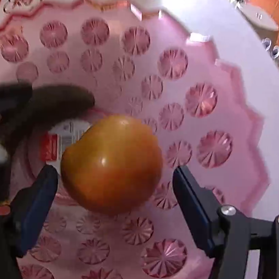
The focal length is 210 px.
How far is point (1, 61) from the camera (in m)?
0.183
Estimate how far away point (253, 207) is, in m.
0.096
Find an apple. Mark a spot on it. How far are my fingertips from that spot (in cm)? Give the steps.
Where the fingertips would meet: at (116, 170), depth ≈ 12.9 cm
Apple: at (112, 163), depth ≈ 10.6 cm
Ahead = object depth - fingertip depth = 10.6 - 12.9 = -2.3 cm
Right of the fingertips ≈ -0.2 cm
Down from the fingertips ≈ -1.1 cm
Straight-line distance = √(ahead² + right² + down²) = √((-2.3)² + (-0.2)² + (-1.1)²) = 2.6 cm
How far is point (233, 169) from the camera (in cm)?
12.1
